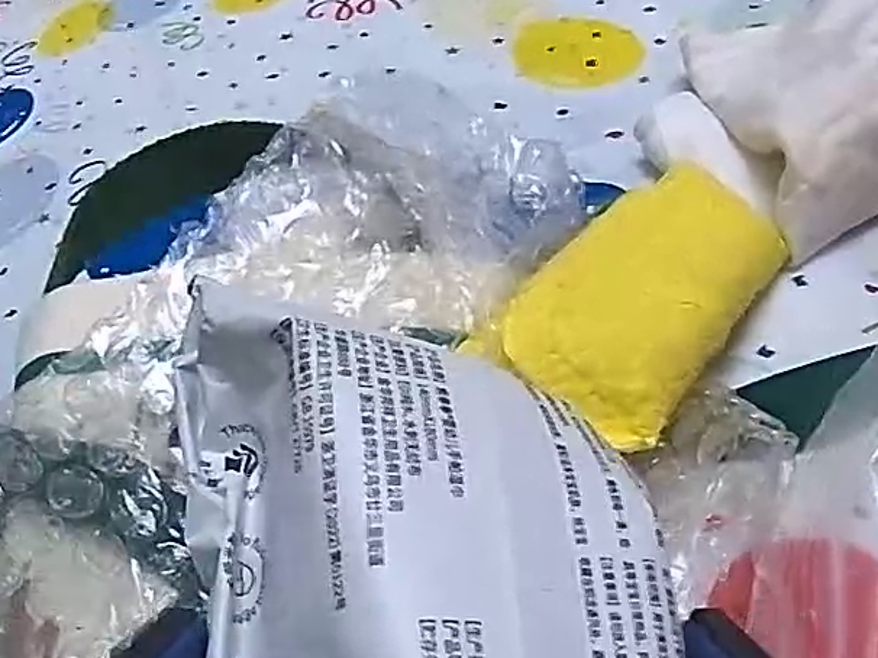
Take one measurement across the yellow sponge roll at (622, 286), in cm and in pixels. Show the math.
True size ≈ 3.7 cm
Endpoints: (566, 246), (716, 354)
Size in pixels = sqrt((716 - 566)^2 + (354 - 246)^2) = 185 px
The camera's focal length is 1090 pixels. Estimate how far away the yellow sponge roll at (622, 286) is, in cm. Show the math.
Distance = focal length * true size / size in pixels = 1090 * 3.7 / 185 = 21.8 cm
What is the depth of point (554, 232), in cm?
24.1
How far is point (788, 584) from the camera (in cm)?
18.3
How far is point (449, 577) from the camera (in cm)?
13.4
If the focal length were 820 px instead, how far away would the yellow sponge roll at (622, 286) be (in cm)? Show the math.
Distance = focal length * true size / size in pixels = 820 * 3.7 / 185 = 16.4 cm
